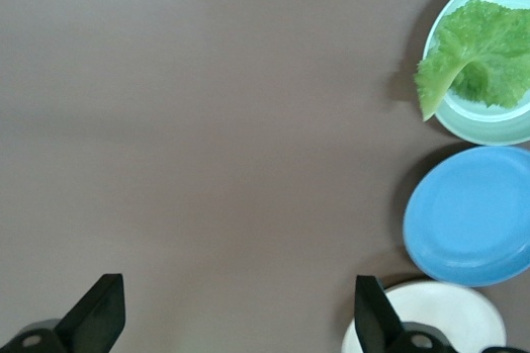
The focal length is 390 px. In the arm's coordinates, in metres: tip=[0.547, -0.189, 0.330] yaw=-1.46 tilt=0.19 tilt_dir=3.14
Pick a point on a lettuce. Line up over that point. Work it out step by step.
Lettuce: at (483, 54)
Where the gripper would land: (261, 125)
Gap right in the picture ≈ 0.250 m
Gap up in the picture ≈ 0.083 m
Picture right, in the arm's axes = (cos(yaw), sin(yaw)) = (cos(-1.46), sin(-1.46)) = (0.111, -0.994)
Picture up, in the arm's axes = (-sin(yaw), cos(yaw)) = (0.994, 0.111)
Move = gap right * picture right + gap up * picture up = 0.250 * (0.111, -0.994) + 0.083 * (0.994, 0.111) = (0.110, -0.239) m
New position = tip + move = (0.547, -0.189) + (0.110, -0.239) = (0.657, -0.428) m
Length of the move = sqrt(0.110^2 + (-0.239)^2) = 0.263 m
Lined up already (within 0.02 m)? 0.263 >= 0.02, so no
